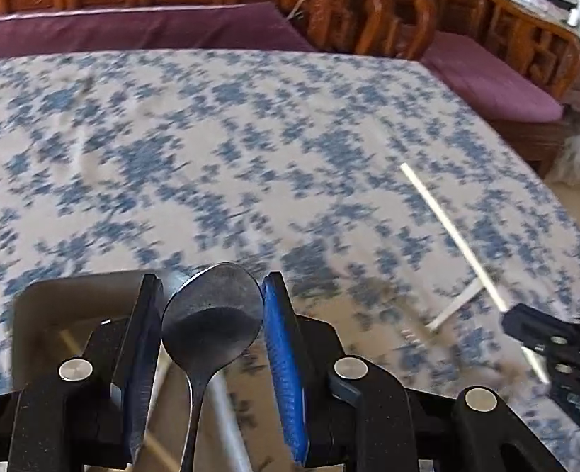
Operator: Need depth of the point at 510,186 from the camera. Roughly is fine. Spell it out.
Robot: twenty-two inches
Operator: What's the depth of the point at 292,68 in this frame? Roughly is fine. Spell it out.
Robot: twenty-six inches
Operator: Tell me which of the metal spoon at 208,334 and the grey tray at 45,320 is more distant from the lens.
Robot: the grey tray
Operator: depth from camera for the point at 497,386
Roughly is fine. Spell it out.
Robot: thirteen inches
